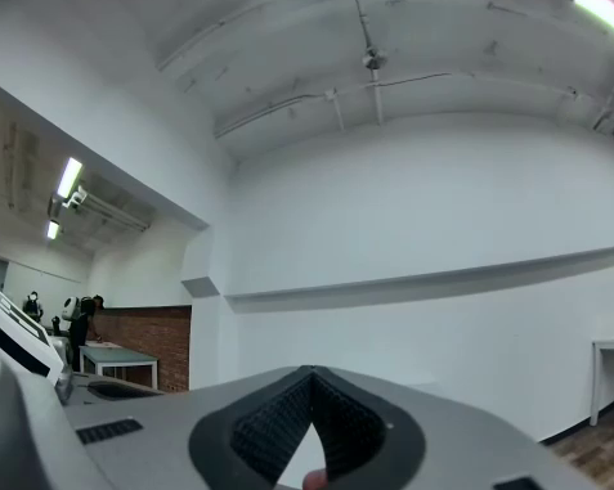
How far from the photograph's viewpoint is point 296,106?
5.669ft

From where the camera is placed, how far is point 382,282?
4.404 feet

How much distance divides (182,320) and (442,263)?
8.583ft

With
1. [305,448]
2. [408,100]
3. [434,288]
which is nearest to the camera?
[305,448]

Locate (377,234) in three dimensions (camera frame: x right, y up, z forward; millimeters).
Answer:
(514, 82, 1376)

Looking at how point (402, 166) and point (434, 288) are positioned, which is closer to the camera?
point (434, 288)

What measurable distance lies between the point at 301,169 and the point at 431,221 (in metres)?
1.269

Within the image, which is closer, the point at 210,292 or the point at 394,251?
the point at 394,251

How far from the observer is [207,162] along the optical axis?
1.856 metres

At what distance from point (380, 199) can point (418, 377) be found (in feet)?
4.387

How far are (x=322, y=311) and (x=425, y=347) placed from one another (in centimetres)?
79.4

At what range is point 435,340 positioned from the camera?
1.083 metres

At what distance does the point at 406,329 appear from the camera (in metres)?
1.180

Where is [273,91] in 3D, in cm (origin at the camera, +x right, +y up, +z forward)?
(-33.9, 157.1, 175.3)

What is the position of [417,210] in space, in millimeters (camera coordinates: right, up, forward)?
(821, 276, 1346)

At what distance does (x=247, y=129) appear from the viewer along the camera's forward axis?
193.9cm

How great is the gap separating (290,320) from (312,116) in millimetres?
1970

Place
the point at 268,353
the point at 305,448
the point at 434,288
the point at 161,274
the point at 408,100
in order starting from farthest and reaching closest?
the point at 161,274
the point at 408,100
the point at 268,353
the point at 434,288
the point at 305,448

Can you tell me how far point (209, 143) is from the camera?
1891 millimetres

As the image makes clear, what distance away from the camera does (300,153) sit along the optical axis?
1.997 m

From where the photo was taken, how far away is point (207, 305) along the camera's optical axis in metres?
1.629

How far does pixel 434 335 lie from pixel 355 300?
61.7 centimetres

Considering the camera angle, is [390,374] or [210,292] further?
[210,292]
